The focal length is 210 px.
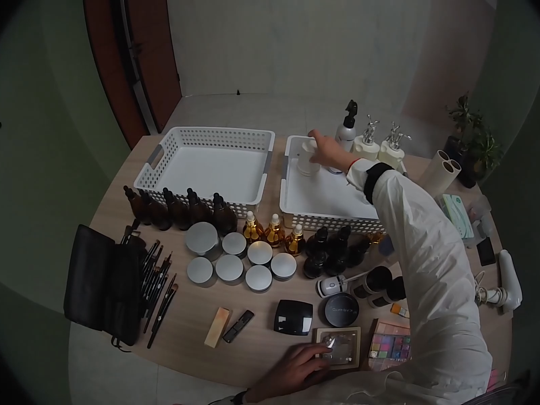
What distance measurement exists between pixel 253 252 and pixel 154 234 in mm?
260

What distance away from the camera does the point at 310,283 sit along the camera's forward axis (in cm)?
39.9

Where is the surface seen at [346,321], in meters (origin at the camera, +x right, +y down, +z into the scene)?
(0.144, 0.229, 0.331)

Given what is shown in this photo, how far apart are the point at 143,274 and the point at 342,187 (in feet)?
1.789

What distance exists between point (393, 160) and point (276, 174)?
0.322 m

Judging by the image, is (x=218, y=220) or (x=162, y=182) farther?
(x=162, y=182)

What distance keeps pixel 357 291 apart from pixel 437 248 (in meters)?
0.212

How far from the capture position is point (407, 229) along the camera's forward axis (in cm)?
22.4

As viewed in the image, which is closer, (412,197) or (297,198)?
(412,197)

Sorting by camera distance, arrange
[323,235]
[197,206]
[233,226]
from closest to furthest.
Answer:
[323,235], [197,206], [233,226]

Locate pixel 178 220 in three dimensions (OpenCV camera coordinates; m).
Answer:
(-0.213, 0.044, 0.450)

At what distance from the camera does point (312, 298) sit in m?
0.381

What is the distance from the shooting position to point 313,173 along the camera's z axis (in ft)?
1.800

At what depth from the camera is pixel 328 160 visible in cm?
40.7

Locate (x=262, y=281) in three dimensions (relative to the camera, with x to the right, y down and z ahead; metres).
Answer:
(-0.015, 0.148, 0.371)

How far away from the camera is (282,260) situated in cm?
39.4

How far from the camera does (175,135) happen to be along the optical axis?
590 mm

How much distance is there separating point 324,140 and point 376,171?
171mm

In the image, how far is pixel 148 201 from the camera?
1.308 ft

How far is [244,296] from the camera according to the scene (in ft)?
1.263

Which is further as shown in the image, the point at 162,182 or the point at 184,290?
the point at 162,182

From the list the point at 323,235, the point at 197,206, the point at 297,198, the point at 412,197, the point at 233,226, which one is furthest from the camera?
the point at 297,198

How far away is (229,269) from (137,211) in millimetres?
263
